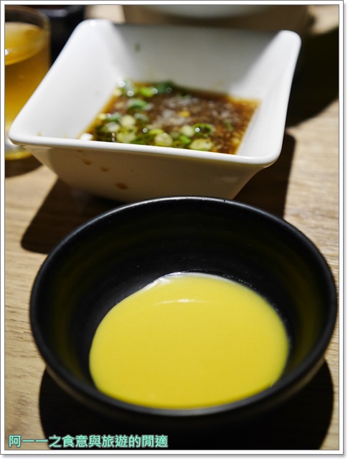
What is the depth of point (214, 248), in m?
0.316
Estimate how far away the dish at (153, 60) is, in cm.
44.3
